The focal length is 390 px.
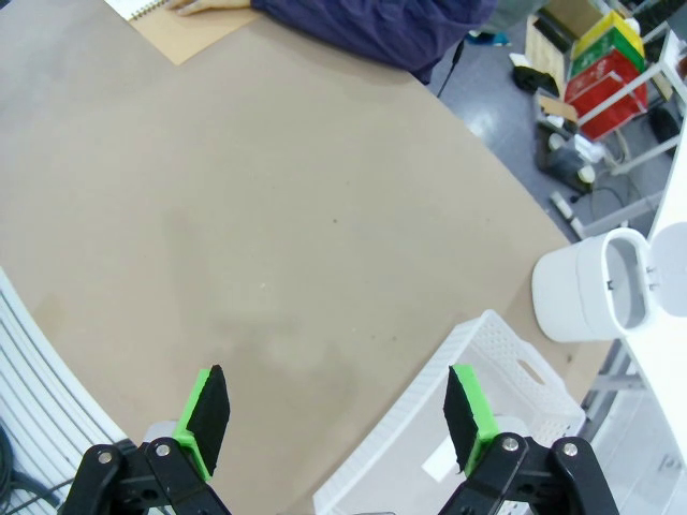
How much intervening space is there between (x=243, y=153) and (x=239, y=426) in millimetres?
310

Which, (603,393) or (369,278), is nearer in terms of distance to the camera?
(369,278)

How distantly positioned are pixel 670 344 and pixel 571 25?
7.687 ft

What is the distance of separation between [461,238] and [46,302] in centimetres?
51.3

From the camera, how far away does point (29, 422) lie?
1.385 feet

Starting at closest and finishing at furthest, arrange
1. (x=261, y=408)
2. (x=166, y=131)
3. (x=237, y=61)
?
(x=261, y=408)
(x=166, y=131)
(x=237, y=61)

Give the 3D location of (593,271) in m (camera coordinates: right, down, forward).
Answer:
(0.283, 0.007, 0.385)

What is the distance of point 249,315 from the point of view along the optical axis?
0.408m

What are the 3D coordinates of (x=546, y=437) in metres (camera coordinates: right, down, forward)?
(0.262, 0.223, 0.427)

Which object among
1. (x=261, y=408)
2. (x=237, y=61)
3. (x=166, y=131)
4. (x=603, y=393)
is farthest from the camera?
(x=603, y=393)

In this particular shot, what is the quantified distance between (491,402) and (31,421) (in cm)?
66.9

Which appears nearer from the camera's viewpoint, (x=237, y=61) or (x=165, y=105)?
(x=165, y=105)

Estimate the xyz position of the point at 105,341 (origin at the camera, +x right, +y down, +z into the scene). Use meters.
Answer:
(-0.259, 0.083, 0.363)

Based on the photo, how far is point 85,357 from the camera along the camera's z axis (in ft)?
1.157

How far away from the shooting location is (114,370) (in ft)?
1.178

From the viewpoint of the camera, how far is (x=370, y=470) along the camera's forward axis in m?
0.402

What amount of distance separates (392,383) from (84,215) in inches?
16.09

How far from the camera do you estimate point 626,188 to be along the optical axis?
70.40 inches

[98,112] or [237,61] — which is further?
[237,61]

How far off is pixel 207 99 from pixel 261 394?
1.185 feet

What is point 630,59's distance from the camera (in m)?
1.463

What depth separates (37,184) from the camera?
0.370 m

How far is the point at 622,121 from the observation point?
60.50 inches
